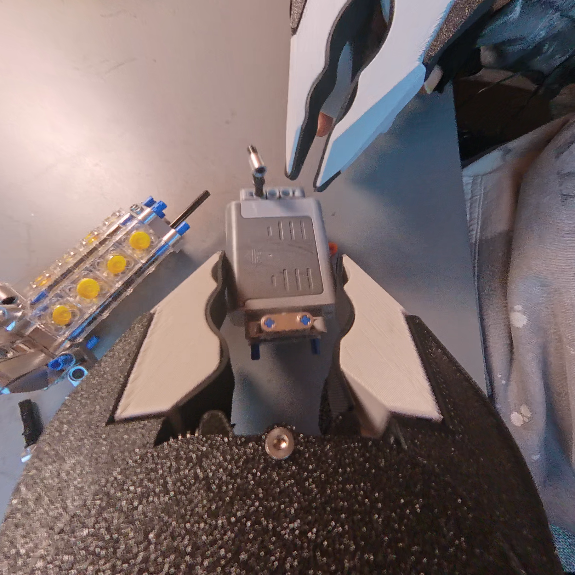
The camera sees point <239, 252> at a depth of 12.9 cm.
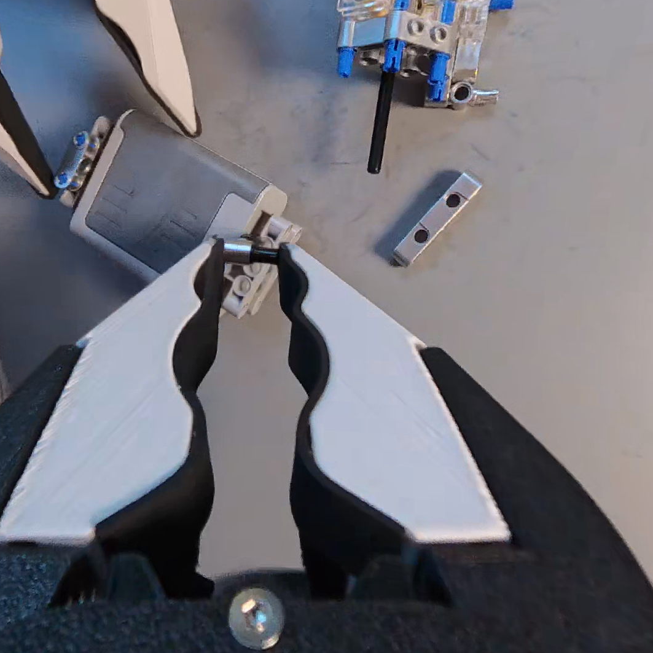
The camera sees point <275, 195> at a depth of 17.2 cm.
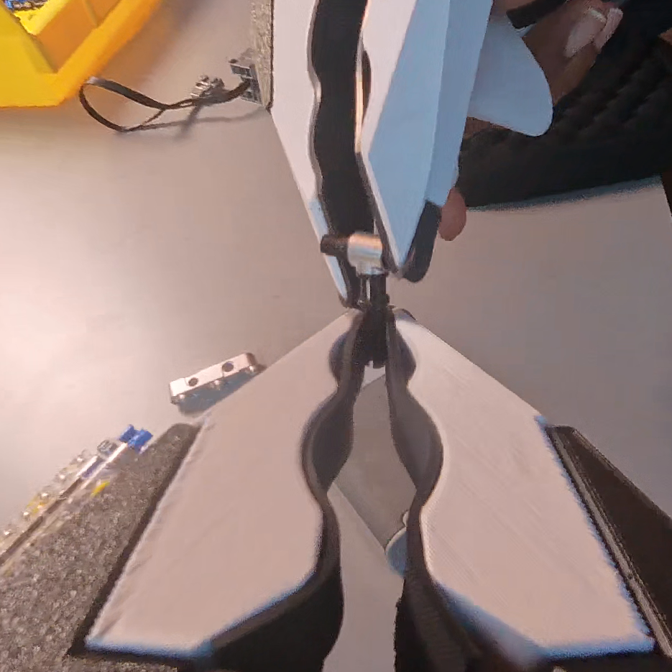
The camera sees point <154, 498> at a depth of 8.3 cm.
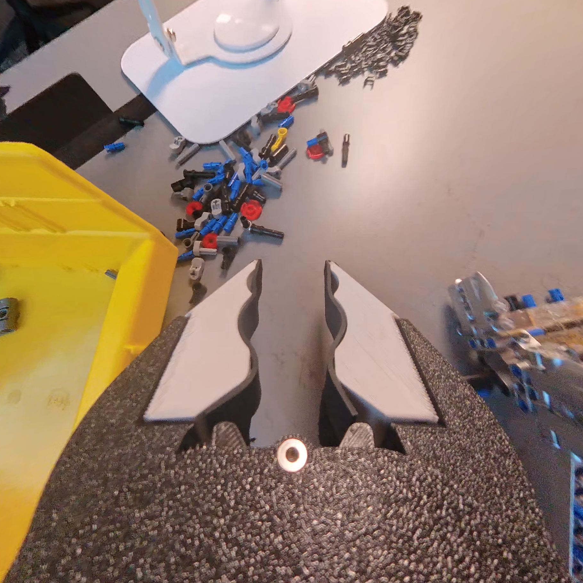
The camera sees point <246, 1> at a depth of 25.1 cm.
